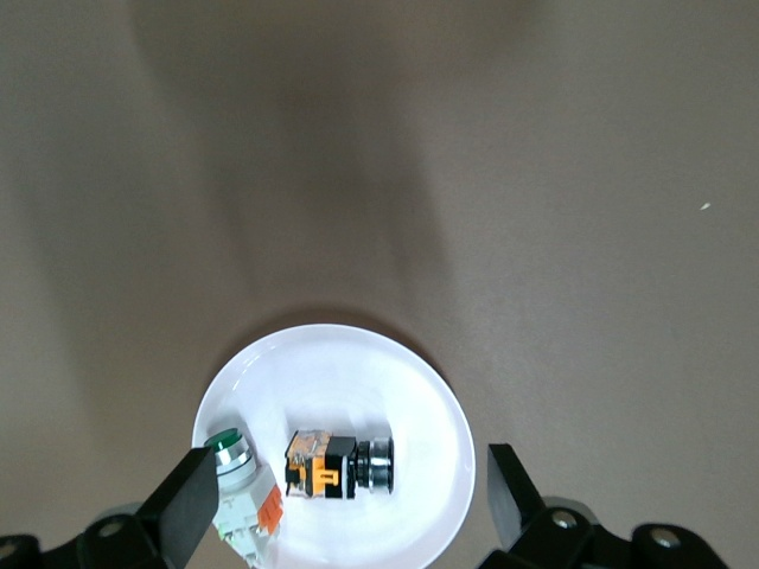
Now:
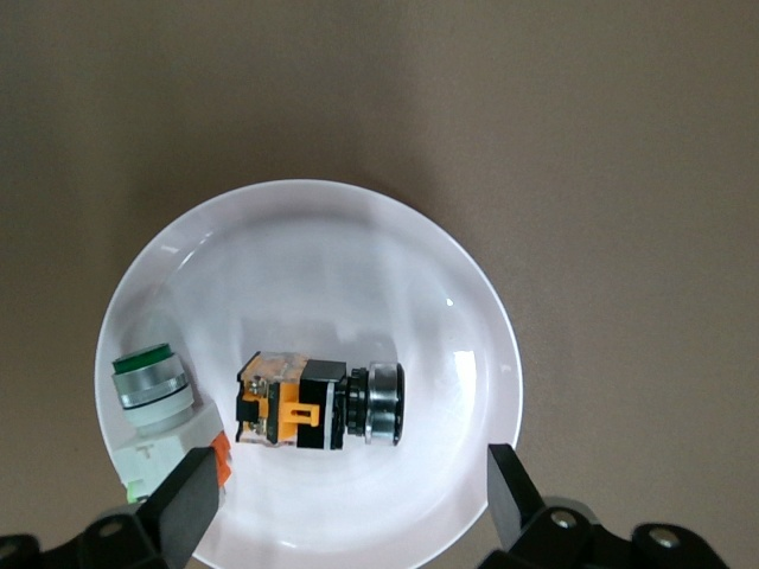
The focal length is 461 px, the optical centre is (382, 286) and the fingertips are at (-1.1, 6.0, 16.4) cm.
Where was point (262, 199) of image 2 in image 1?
[294, 336]
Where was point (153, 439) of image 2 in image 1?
[233, 495]
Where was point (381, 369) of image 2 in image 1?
[378, 442]
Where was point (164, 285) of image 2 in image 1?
[232, 389]
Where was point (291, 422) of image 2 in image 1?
[320, 482]
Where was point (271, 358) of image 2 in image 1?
[306, 435]
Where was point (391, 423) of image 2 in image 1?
[385, 480]
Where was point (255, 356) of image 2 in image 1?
[295, 435]
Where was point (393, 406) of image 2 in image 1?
[386, 468]
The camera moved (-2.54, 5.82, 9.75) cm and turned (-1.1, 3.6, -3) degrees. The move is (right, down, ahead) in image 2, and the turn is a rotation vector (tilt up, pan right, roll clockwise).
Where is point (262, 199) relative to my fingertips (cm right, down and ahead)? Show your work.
Match in image 1: (294, 336)
Lens distortion: small
Without the rotation = (294, 336) rotated by (1.1, -3.6, 3) degrees = (261, 322)
Disparity in y = 322 − 199 = 123 px
Pixels from centre = 322 − 286 = 36 px
Depth = (focal length × move down − pixels from centre × move ahead) ÷ disparity = (461 × 5.82 − 36 × 9.75) ÷ 123 = (2683.02 − 351) ÷ 123 = 2332.02 ÷ 123 = 19.0 cm
Right of the camera = (x − centre x) × depth ÷ focal length = (262 − 382) × 19.0 ÷ 461 = -4.9 cm
Down from the camera = (y − centre y) × depth ÷ focal length = (199 − 286) × 19.0 ÷ 461 = -3.6 cm
Offset = (right, down, depth) − fingertips = (-4.9, -3.6, 19.0) − (-1.1, 6.0, 16.4) = (-3.8, -9.6, 2.6) cm
Between the fingers? no
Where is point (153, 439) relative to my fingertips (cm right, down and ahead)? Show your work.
Match in image 1: (233, 495)
Lens distortion: too large to triangulate
Estimated depth ≈ 18.5 cm
Right of the camera = (x − centre x) × depth ÷ focal length = (153 − 382) × 18.5 ÷ 461 = -9.2 cm
Down from the camera = (y − centre y) × depth ÷ focal length = (439 − 286) × 18.5 ÷ 461 = 6.1 cm
Offset = (right, down, depth) − fingertips = (-9.2, 6.1, 18.5) − (-1.1, 6.0, 16.4) = (-8.1, 0.1, 2.1) cm
Between the fingers? no
